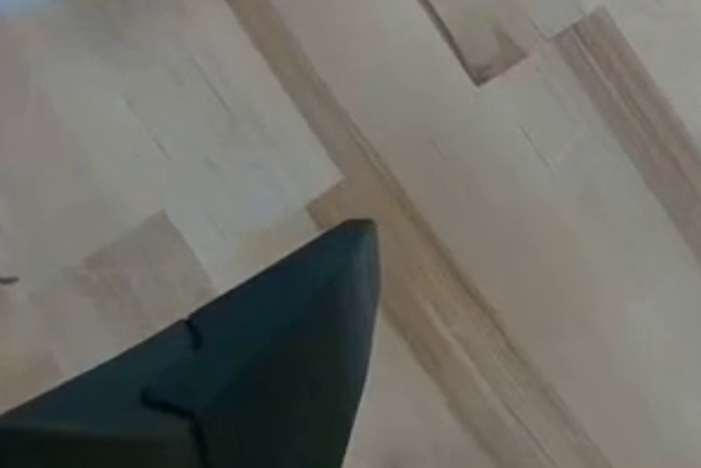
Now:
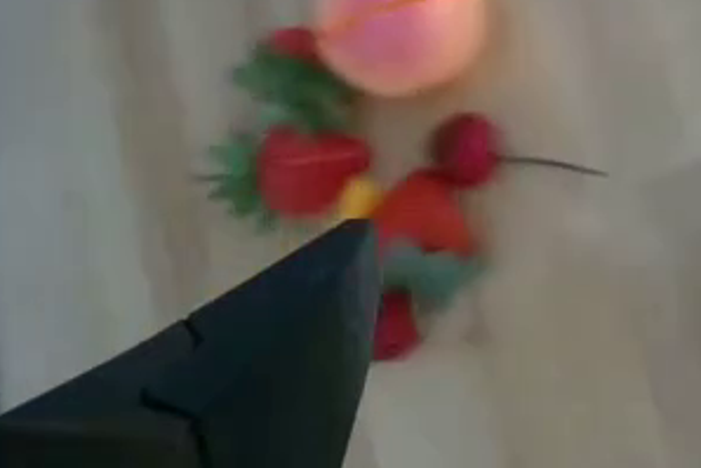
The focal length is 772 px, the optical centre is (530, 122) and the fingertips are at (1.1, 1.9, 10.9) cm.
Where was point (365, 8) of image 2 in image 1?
out of view
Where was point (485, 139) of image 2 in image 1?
out of view
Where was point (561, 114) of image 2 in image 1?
out of view
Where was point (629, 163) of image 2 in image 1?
[50, 254]
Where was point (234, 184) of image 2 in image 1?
out of view
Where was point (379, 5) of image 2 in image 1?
out of view
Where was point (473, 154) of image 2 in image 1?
out of view
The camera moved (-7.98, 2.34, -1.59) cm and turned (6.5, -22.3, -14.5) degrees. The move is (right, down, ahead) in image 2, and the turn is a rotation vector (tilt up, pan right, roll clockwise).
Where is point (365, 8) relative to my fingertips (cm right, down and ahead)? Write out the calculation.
In image 1: out of view, so can't triangulate
Depth ~ 22.6 cm
Right of the camera = (x - centre x) * depth / focal length = (365 - 530) * 22.6 / 772 = -4.8 cm
Down from the camera = (y - centre y) * depth / focal length = (8 - 122) * 22.6 / 772 = -3.3 cm
From the fingertips = (right, down, depth) - fingertips = (-4.8, -3.3, 22.6) - (1.1, 1.9, 10.9) = (-5.9, -5.2, 11.7) cm
Between the fingers? no
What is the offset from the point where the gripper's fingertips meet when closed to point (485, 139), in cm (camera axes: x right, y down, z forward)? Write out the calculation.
In image 1: out of view, so can't triangulate
Depth ~ 24.1 cm
Right of the camera = (x - centre x) * depth / focal length = (485 - 530) * 24.1 / 772 = -1.4 cm
Down from the camera = (y - centre y) * depth / focal length = (139 - 122) * 24.1 / 772 = 0.5 cm
From the fingertips = (right, down, depth) - fingertips = (-1.4, 0.5, 24.1) - (1.1, 1.9, 10.9) = (-2.5, -1.4, 13.2) cm
Between the fingers? no
